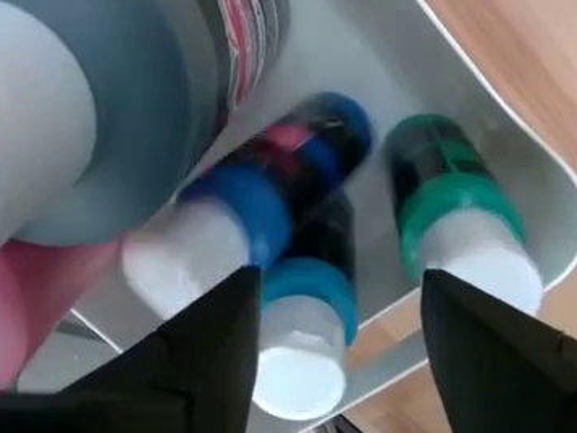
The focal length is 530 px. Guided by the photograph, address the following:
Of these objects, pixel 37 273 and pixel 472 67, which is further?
pixel 472 67

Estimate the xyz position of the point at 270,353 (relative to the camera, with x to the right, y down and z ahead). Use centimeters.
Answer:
(-0.5, 3.5, 13.6)

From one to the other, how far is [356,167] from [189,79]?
135 millimetres

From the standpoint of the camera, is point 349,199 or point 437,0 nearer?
point 437,0

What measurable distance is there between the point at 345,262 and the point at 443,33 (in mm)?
75

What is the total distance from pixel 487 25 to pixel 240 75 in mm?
127

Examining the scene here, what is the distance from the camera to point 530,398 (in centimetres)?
6.6

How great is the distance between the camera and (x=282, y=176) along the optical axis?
15.5cm

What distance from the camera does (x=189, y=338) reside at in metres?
0.074

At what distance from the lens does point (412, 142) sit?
17.7cm

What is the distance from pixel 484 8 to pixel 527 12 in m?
0.016

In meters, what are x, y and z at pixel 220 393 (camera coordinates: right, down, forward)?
(-0.010, 0.025, 0.074)

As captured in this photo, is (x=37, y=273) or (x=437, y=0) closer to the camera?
(x=37, y=273)

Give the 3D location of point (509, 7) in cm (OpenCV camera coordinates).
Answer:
(8.0, -7.5, 18.4)

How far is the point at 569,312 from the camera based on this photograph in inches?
9.35

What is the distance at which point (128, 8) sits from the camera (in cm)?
6.5

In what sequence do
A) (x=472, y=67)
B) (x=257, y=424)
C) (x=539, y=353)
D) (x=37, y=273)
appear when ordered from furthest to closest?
(x=257, y=424), (x=472, y=67), (x=37, y=273), (x=539, y=353)

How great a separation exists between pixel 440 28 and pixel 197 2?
3.25 inches

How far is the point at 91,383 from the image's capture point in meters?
0.062

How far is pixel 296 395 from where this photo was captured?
14.0 centimetres

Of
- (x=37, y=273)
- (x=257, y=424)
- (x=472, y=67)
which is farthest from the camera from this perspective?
(x=257, y=424)

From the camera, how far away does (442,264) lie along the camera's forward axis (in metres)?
0.121

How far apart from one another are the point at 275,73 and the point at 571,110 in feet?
0.376
